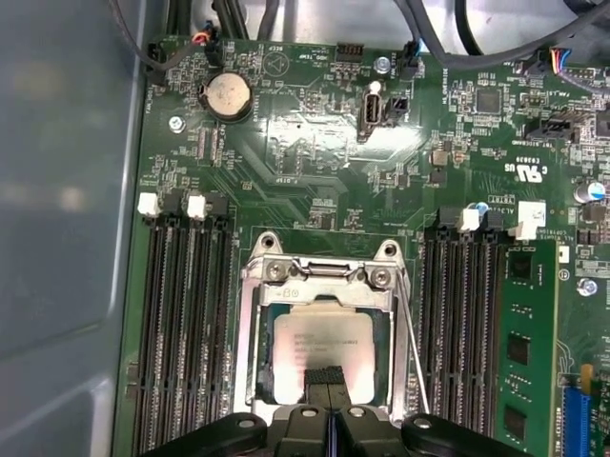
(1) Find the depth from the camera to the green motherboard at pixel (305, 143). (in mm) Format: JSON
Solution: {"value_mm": 176}
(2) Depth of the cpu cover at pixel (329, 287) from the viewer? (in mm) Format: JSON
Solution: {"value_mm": 165}
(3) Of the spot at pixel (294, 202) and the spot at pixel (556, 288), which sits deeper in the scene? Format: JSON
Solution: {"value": "spot at pixel (294, 202)"}
